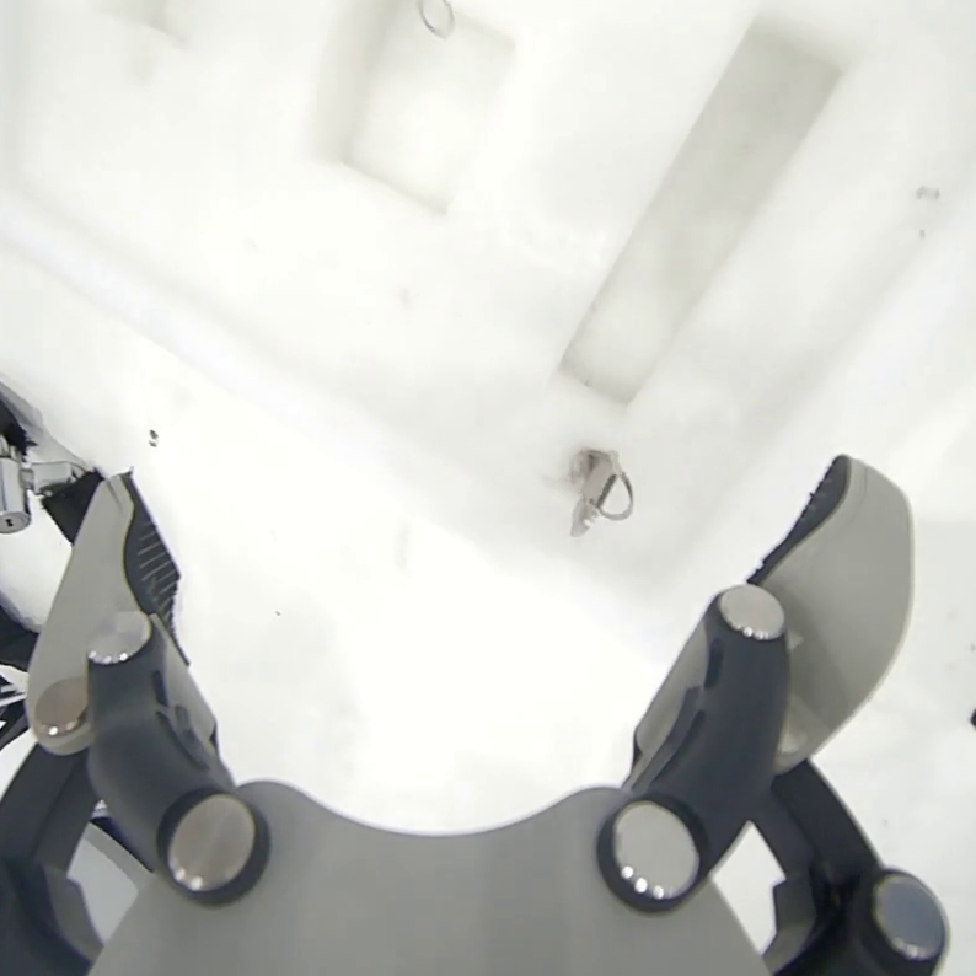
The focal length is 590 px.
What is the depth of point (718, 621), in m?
0.082
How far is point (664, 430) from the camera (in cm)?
16.1
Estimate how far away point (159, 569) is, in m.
0.111
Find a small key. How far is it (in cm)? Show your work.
Position in the image: (596, 487)
Endpoints: (602, 450), (602, 519)
Span in pixels = 519 - 450 = 69 px
True span: about 2.0 cm
Depth = focal length * true span / span in pixels = 590 * 2.0 / 69 = 17.1 cm
